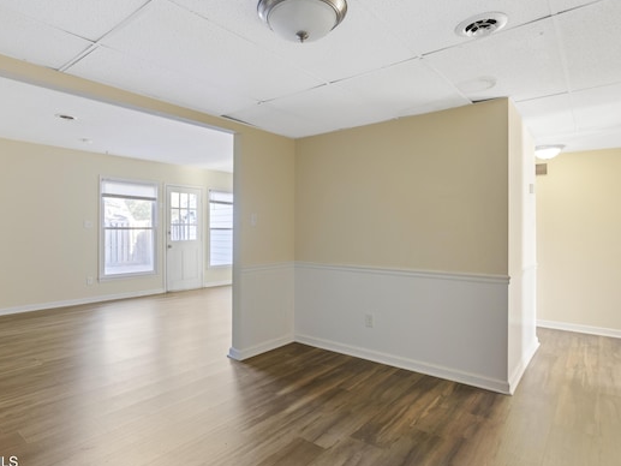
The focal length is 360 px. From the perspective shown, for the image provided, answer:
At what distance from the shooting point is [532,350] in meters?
3.94

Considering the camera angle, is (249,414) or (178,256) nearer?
(249,414)

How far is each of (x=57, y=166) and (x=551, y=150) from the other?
684cm

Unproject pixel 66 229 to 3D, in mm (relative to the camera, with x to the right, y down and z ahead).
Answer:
(-3940, -47, 5683)

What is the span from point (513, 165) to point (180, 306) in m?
5.06

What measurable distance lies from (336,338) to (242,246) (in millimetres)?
1410

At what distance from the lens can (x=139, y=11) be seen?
1.73 meters

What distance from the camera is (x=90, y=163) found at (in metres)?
5.95

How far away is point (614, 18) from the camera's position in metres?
1.84

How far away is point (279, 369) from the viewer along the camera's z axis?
3.36 meters

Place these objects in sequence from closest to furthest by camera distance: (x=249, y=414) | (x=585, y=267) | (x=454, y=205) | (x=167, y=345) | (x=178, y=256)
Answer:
(x=249, y=414) < (x=454, y=205) < (x=167, y=345) < (x=585, y=267) < (x=178, y=256)

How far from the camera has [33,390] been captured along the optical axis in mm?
2774

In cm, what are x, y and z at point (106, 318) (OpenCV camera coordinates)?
(-288, 121, 500)

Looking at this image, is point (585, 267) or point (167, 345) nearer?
point (167, 345)

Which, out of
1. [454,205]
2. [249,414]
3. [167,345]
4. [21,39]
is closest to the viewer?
[21,39]

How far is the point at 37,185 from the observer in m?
5.35

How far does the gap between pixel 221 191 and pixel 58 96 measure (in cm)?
493

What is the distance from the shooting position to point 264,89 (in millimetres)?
2752

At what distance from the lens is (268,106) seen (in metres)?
3.12

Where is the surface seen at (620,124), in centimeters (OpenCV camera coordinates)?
(297, -105, 362)

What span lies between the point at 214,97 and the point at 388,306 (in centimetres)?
247

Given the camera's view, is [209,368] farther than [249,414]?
Yes

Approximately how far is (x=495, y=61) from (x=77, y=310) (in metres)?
6.08
